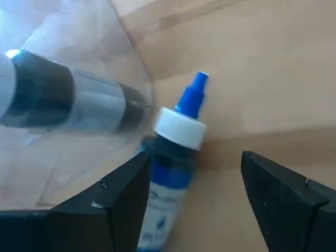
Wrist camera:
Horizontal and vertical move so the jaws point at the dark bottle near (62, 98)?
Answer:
left: 2.6 inches, up: 1.2 inches
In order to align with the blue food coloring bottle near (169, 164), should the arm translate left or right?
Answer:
left
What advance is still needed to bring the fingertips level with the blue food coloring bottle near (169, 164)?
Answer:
0.3 inches
